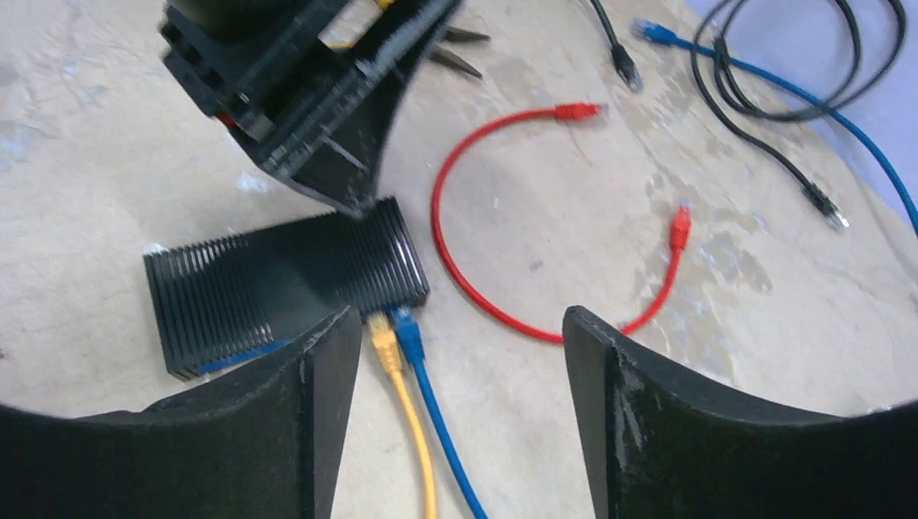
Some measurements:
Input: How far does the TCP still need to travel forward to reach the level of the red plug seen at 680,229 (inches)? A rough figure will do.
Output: ~7 inches
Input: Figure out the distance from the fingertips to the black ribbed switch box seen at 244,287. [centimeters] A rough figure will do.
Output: ~16 centimeters
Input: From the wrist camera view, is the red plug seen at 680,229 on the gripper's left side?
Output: No
